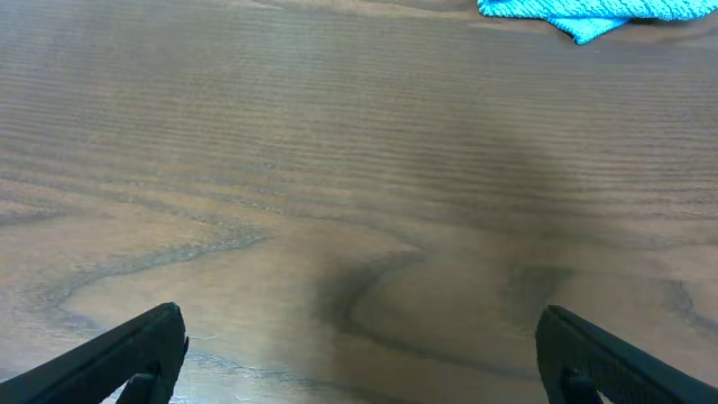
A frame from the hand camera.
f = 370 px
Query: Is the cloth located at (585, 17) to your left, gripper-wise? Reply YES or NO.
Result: NO.
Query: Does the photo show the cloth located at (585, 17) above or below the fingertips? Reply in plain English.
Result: The cloth located at (585, 17) appears above the fingertips in the photo.
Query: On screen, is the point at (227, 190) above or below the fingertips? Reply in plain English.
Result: The point at (227, 190) appears above the fingertips in the photo.
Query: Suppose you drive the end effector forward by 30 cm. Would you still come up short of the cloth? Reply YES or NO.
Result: NO.
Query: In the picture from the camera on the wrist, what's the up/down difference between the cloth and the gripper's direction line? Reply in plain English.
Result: In the wrist camera image, the vertical offset of the cloth from the gripper's pointing line is 8.3 cm up.
